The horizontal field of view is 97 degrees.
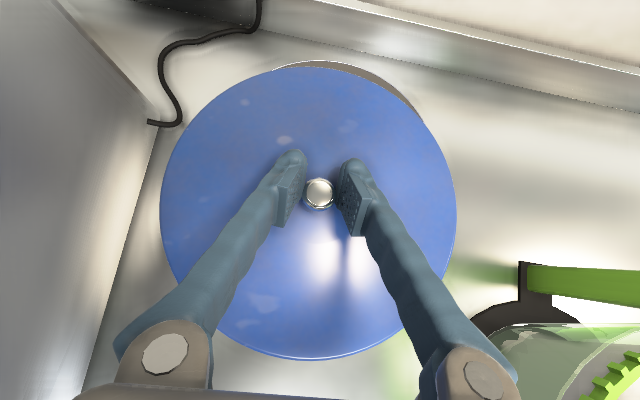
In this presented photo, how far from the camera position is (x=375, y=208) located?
138 mm

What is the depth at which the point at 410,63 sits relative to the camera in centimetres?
36.6

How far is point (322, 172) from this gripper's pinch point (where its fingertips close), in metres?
0.015

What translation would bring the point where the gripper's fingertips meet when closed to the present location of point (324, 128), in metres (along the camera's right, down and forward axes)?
(0.002, -0.036, 0.021)

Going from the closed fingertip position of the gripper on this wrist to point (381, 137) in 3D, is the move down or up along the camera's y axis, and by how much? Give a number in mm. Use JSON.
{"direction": "up", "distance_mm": 31}

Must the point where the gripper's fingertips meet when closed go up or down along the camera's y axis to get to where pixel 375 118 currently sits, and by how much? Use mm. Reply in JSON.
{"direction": "up", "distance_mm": 45}

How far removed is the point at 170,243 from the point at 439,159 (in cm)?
18.9

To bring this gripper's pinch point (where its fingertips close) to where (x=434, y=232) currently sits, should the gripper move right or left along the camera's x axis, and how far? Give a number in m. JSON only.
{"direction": "right", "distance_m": 0.077}

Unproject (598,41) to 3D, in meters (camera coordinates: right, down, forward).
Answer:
(0.303, -0.173, 0.308)

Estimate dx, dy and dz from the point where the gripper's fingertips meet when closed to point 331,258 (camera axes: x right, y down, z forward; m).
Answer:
(0.007, 0.051, 0.004)

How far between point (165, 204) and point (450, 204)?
189 mm

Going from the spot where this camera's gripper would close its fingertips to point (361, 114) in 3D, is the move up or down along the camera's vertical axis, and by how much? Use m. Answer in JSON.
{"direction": "up", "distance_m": 0.047}

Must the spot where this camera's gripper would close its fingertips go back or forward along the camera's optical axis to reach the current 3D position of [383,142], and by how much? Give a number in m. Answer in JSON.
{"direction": "forward", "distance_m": 0.024}

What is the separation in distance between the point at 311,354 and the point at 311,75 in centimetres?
18.6

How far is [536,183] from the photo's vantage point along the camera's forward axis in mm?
354

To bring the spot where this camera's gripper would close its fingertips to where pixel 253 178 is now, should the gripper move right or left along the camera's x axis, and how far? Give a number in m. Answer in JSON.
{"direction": "left", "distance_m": 0.044}

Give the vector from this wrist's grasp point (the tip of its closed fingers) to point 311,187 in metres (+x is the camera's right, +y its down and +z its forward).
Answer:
(-0.006, 0.006, -0.005)

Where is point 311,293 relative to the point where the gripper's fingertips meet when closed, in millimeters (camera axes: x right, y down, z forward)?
(-6, 72, -1)

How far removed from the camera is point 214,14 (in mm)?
338

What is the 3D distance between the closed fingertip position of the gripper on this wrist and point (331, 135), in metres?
0.038
